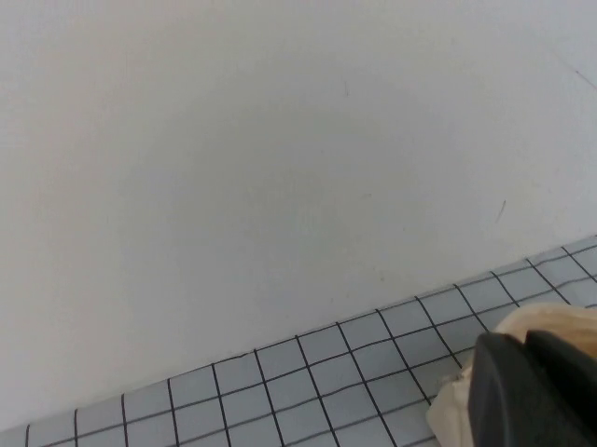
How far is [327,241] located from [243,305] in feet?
0.373

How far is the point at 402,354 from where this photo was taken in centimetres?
61.7

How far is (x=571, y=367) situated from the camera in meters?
0.093

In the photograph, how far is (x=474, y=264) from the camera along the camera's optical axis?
0.679 m

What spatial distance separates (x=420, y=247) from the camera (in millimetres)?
633

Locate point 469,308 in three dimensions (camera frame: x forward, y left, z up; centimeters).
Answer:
(65.5, -20.2, -9.0)

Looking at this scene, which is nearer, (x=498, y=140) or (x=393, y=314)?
(x=498, y=140)

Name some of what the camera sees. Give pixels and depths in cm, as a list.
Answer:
- case (450, 410): 47.2 cm

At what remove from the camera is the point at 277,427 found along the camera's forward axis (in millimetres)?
567

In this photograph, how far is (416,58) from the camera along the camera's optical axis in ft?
1.577

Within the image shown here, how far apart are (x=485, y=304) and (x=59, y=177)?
0.474m

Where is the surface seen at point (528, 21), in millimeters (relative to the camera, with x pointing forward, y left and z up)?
(493, -203, 182)

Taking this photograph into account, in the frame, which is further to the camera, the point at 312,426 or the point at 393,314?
the point at 393,314

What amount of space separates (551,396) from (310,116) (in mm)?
418

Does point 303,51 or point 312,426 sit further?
point 312,426

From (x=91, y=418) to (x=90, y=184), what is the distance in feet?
0.938

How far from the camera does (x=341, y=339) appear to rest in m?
0.647

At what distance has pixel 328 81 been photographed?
0.467 meters
